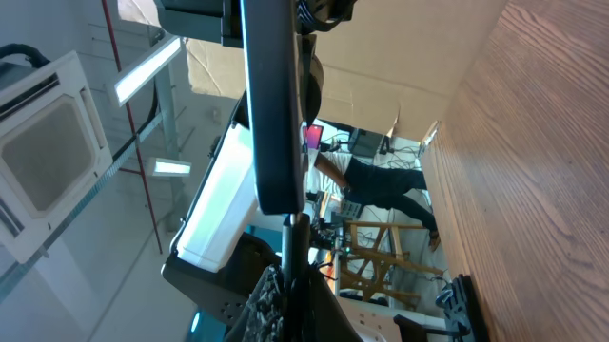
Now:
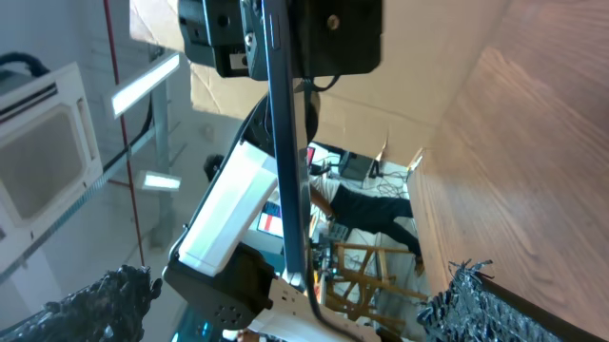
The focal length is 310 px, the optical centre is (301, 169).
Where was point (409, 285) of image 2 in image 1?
[424, 260]
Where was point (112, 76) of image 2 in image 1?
[114, 63]
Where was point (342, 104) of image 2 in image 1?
[348, 78]
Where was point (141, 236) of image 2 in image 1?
[156, 221]
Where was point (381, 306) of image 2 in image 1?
[395, 281]
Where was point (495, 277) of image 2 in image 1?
[522, 260]
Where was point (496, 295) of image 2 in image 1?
on the gripper
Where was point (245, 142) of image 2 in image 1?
[238, 125]
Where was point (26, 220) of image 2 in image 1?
[42, 212]
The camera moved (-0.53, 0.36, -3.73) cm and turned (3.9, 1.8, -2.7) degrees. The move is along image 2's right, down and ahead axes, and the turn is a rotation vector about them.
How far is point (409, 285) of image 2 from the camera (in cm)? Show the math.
In image 1: (424, 260)
Lens distortion: small
Without the rotation = (424, 260) rotated by (-3.9, -1.8, 2.7) degrees = (411, 288)
Parallax in y = 288 - 285 = 3 px, too small to triangulate
Depth by eye ≈ 259.9 cm
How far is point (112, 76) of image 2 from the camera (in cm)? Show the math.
In image 1: (114, 63)
Lens distortion: small
Without the rotation = (114, 63) rotated by (-3.9, -1.8, 2.7) degrees = (109, 75)
Parallax in x = 109 - 112 = -3 px, too small to triangulate
Depth by eye ≈ 337.2 cm
